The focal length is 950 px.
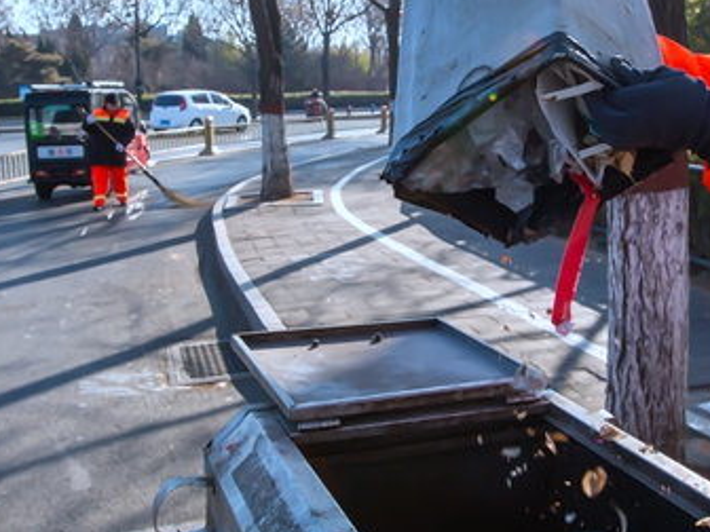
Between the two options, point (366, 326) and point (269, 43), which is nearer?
point (366, 326)

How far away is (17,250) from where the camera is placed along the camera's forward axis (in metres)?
11.9

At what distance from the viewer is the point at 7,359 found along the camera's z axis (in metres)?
7.21

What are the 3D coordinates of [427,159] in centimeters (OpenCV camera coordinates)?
(12, -17, 154)

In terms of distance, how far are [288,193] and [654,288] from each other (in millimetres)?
11783

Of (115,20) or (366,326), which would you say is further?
(115,20)

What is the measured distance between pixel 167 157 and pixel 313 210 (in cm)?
1262

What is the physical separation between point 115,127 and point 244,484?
13.4 metres

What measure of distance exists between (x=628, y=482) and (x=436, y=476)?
503 millimetres

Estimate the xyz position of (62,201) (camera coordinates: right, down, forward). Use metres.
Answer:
(-4.83, -1.07, 16.51)

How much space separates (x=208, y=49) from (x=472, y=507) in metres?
73.4

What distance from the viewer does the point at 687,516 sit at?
1.84 metres

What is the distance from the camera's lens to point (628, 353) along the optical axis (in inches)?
156

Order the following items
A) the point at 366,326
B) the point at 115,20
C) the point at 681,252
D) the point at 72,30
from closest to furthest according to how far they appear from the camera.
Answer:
the point at 366,326 → the point at 681,252 → the point at 115,20 → the point at 72,30

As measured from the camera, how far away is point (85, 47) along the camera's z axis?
6151cm

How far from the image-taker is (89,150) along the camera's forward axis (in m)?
14.8

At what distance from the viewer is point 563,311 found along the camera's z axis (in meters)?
1.83

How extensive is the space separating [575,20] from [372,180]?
687 inches

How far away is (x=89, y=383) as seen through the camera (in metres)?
6.62

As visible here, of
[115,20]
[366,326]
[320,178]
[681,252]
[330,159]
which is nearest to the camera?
[366,326]

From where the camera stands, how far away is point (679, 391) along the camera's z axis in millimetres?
3940

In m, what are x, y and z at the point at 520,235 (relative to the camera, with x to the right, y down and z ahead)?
(0.31, -0.06, 1.75)
